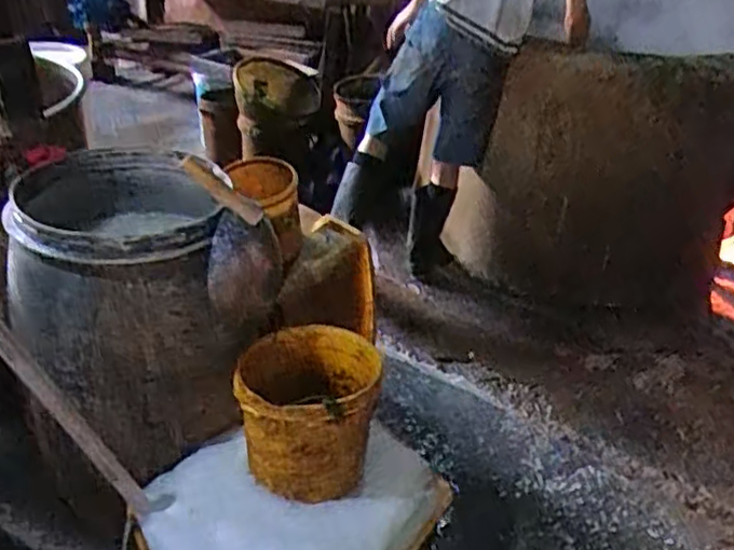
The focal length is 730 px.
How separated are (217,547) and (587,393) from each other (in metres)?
1.38

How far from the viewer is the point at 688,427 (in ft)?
7.23

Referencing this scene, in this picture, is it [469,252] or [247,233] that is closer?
[247,233]

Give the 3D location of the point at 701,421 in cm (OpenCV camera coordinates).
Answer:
(101.8, 44.6, 225.2)

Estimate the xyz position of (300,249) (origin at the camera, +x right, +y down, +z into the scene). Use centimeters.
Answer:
(-16.1, -6.1, 177.1)

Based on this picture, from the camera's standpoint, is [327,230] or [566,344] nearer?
[327,230]

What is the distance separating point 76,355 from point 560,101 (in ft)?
6.98

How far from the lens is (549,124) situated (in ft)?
9.14

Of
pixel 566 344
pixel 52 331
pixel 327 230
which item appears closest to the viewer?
pixel 52 331

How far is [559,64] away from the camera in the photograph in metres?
2.79

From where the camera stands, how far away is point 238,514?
4.377 feet

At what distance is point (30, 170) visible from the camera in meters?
1.47

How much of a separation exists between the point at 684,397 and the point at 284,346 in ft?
5.00

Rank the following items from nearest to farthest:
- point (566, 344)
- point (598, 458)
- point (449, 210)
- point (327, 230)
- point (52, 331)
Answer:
1. point (52, 331)
2. point (327, 230)
3. point (598, 458)
4. point (566, 344)
5. point (449, 210)

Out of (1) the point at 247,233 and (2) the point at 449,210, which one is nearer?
(1) the point at 247,233

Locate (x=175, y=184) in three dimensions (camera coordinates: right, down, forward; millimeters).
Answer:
(-383, -180, 1455)

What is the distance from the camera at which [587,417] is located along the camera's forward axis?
7.190ft

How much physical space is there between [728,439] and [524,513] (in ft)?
2.55

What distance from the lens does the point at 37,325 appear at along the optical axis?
1.25 meters

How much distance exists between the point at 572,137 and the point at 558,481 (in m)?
1.44

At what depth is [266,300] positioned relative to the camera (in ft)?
5.28

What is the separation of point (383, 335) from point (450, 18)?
1.20 metres

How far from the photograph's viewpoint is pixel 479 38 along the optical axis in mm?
2770
